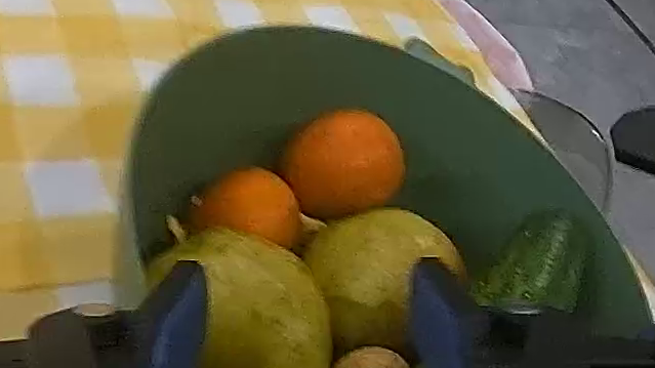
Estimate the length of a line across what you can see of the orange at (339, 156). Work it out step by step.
Real size ≈ 3.7 cm
Opposite edges: (328, 113), (355, 212)
Size in the image = √((355 − 328)² + (212 − 113)²) = 103 px
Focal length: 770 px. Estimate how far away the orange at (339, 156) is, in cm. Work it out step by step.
Depth = focal length × real size / size in the image = 770 × 3.7 / 103 = 27.7 cm
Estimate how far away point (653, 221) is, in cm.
132.3
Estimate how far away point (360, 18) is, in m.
0.454
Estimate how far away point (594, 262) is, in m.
0.275
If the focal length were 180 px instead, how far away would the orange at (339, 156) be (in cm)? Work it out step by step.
Depth = focal length × real size / size in the image = 180 × 3.7 / 103 = 6.5 cm
